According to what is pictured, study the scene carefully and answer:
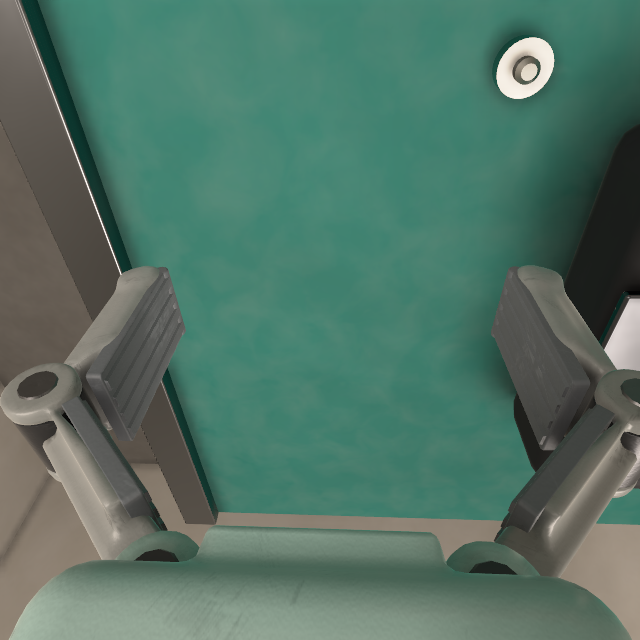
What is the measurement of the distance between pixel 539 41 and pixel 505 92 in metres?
0.033

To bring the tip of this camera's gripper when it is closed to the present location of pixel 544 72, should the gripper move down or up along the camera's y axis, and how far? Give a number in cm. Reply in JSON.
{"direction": "up", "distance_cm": 15.7}

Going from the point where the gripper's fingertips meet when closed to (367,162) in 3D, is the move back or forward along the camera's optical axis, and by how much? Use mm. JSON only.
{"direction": "forward", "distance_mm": 217}

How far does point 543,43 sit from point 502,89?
33 mm

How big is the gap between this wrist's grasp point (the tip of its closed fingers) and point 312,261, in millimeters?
282

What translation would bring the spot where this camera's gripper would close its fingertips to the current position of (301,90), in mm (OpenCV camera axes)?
(-18, -158, 187)

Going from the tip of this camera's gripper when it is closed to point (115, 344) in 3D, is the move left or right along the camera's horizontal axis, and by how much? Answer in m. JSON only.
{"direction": "left", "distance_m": 0.052}

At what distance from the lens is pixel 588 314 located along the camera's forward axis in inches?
14.00

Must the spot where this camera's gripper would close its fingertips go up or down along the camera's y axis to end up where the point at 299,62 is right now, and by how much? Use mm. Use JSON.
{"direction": "up", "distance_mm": 172}

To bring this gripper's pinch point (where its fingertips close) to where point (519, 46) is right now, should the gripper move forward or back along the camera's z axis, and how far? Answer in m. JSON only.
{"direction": "forward", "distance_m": 0.153}

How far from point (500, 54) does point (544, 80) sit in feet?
0.113

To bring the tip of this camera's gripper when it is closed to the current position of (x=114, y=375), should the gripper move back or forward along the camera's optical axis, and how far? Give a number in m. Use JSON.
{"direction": "back", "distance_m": 0.034}

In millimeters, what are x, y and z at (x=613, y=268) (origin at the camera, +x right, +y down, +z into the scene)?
(211, -37, 323)

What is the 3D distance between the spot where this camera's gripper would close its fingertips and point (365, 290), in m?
0.299

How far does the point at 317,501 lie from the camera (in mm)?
687

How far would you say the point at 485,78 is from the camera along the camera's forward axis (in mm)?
312

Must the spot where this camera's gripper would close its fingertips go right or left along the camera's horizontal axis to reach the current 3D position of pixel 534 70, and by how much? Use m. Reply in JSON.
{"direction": "right", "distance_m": 0.133}

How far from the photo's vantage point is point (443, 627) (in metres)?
0.047

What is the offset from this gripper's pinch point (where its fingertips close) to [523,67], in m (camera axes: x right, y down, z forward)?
(0.126, -0.156, 0.153)

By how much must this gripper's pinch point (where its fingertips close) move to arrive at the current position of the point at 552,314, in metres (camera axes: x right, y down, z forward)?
(0.051, 0.005, -0.029)
